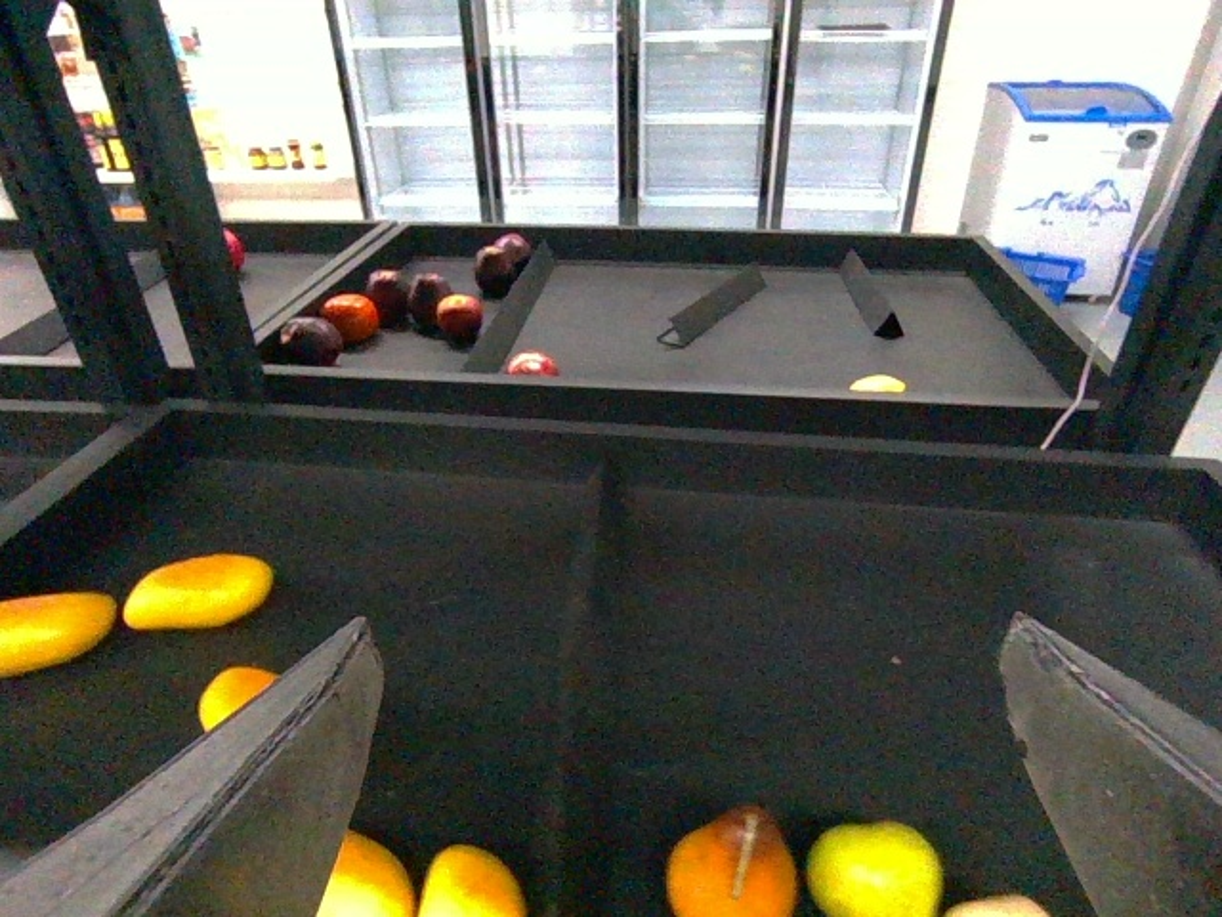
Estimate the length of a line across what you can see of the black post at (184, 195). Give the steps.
True span ≈ 6.6 cm
Edge pixels: (146, 206), (210, 188)
Span in the image = √((210 - 146)² + (206 - 188)²) = 66 px
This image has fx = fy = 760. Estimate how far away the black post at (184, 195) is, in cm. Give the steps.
Distance from the camera = focal length × true span / span in the image = 760 × 6.6 / 66 = 76.0 cm
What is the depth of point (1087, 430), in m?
0.881
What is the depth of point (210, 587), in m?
0.656
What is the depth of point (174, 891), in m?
0.062
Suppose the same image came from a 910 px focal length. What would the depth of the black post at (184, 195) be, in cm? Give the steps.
Distance from the camera = focal length × true span / span in the image = 910 × 6.6 / 66 = 91.0 cm
